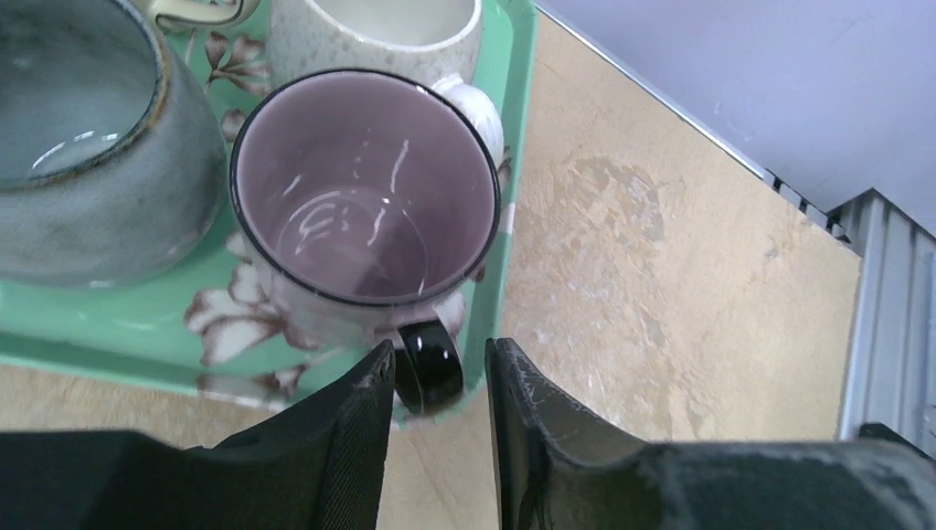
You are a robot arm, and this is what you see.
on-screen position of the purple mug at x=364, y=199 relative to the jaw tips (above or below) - above
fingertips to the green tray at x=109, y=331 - 14.7 cm
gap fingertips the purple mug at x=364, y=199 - 9.4 cm
